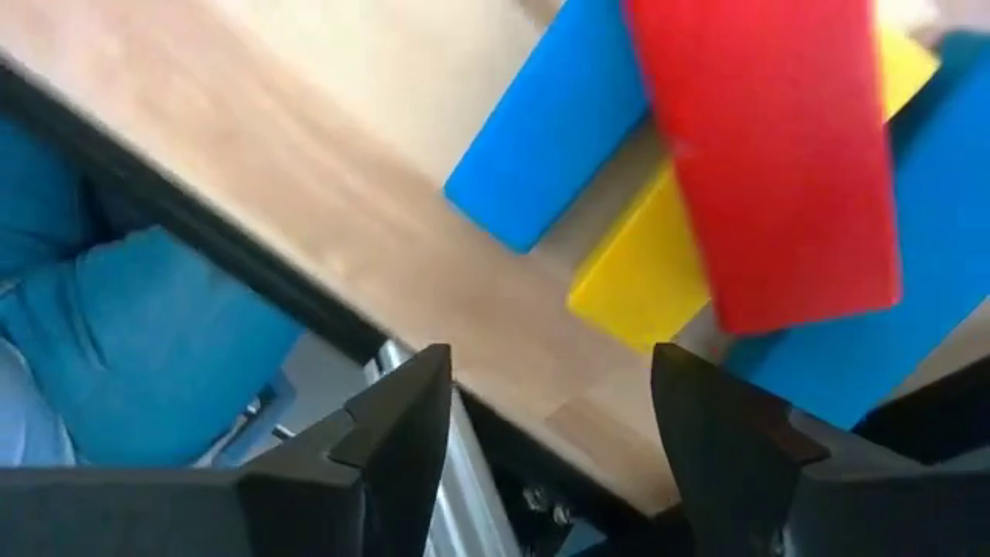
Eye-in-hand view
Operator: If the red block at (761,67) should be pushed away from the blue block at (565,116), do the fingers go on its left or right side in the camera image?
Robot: left
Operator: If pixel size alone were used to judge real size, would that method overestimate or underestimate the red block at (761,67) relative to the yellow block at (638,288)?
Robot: overestimate
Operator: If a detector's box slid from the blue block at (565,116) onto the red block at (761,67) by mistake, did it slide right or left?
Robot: right
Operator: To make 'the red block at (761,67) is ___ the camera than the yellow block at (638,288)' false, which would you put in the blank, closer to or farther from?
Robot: farther from
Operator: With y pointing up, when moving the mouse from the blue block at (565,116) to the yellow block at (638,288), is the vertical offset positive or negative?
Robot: negative
